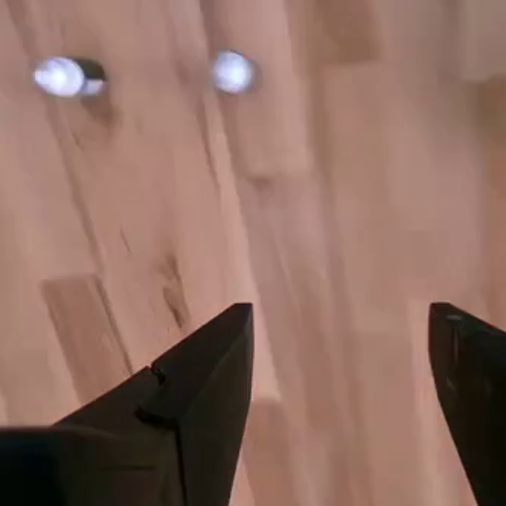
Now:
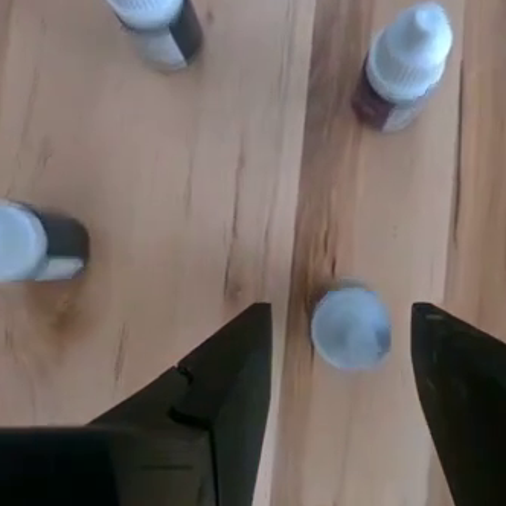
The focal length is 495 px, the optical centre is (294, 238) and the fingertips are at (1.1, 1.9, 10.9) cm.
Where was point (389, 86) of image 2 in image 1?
out of view
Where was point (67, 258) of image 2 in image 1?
[96, 80]
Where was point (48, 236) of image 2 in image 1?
[83, 70]
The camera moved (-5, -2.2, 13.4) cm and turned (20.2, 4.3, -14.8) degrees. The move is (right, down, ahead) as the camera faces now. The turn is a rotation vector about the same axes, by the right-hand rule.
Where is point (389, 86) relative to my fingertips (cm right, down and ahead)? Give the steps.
Same point in image 1: out of view, so can't triangulate
Estimated depth ≈ 11.2 cm
Right of the camera = (x − centre x) × depth / focal length = (389 − 294) × 11.2 / 495 = 2.1 cm
Down from the camera = (y − centre y) × depth / focal length = (86 − 238) × 11.2 / 495 = -3.4 cm
From the fingertips = (right, down, depth) − fingertips = (2.1, -3.4, 11.2) − (1.1, 1.9, 10.9) = (1.0, -5.3, 0.3) cm
Between the fingers? no
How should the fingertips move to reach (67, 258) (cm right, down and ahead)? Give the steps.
Same point in image 1: (96, 80)
Lens distortion: too large to triangulate
Estimated depth ≈ 12.7 cm
Right of the camera = (x − centre x) × depth / focal length = (67 − 294) × 12.7 / 495 = -5.8 cm
Down from the camera = (y − centre y) × depth / focal length = (258 − 238) × 12.7 / 495 = 0.5 cm
From the fingertips = (right, down, depth) − fingertips = (-5.8, 0.5, 12.7) − (1.1, 1.9, 10.9) = (-6.9, -1.4, 1.8) cm
Between the fingers? no
